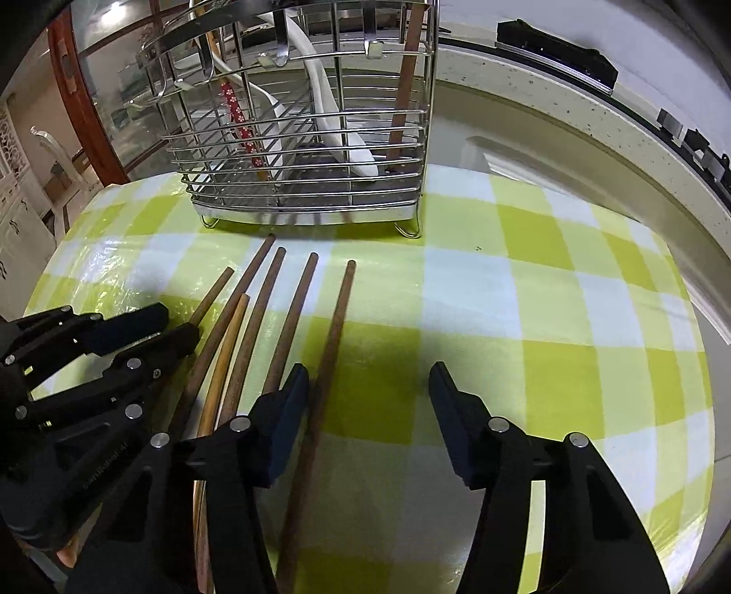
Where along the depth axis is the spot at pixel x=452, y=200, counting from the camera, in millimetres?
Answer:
Approximately 196 mm.
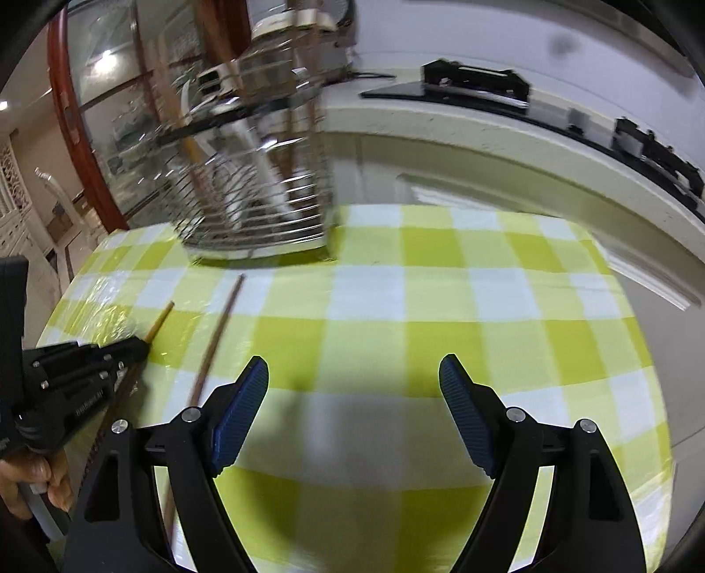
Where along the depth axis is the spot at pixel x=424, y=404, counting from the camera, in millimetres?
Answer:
Approximately 151 mm.
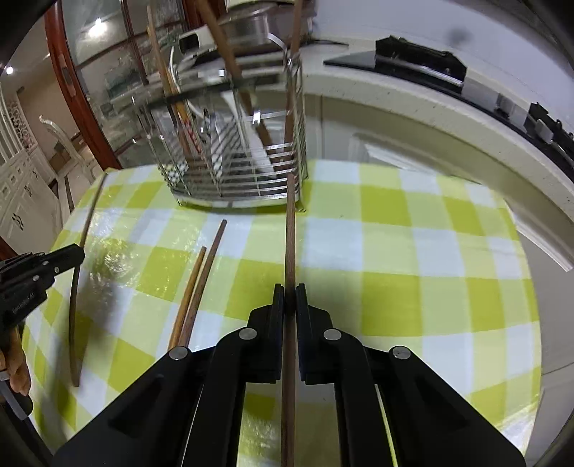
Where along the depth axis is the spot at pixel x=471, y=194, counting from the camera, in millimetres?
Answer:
Approximately 231 mm.
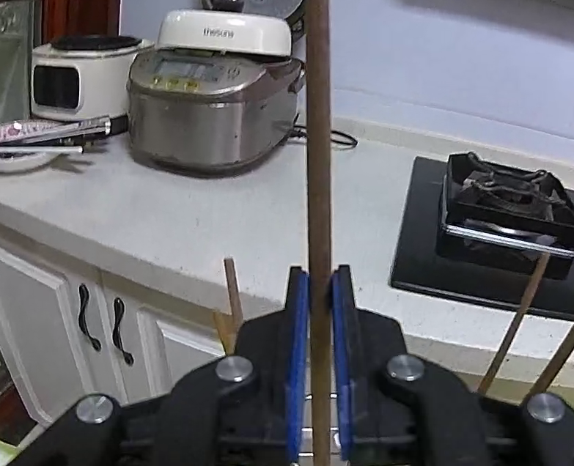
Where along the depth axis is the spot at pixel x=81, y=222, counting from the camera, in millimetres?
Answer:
Approximately 555 mm.
